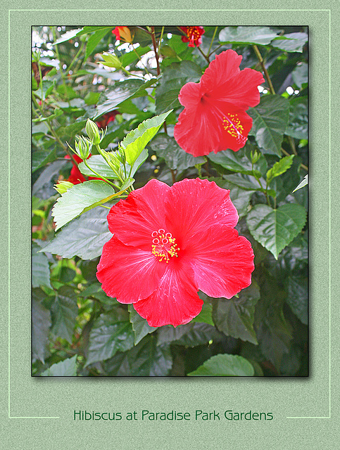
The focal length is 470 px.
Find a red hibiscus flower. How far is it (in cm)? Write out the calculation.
Pixel: (174, 250)
Opposite edges: (102, 285), (237, 219)
Size in the image = sqrt((237 - 102)**2 + (285 - 219)**2) = 150 px
True size ~ 12.1 cm
Distance = focal length * true size / size in the image = 470 * 12.1 / 150 = 37.9 cm
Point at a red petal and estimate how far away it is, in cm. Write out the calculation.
Pixel: (222, 261)
Opposite edges: (215, 226), (228, 297)
Size in the image = sqrt((228 - 215)**2 + (297 - 226)**2) = 72 px
True size ~ 5.8 cm
Distance = focal length * true size / size in the image = 470 * 5.8 / 72 = 37.9 cm
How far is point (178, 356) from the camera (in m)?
0.569
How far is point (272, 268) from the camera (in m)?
0.529
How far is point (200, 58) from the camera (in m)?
0.570
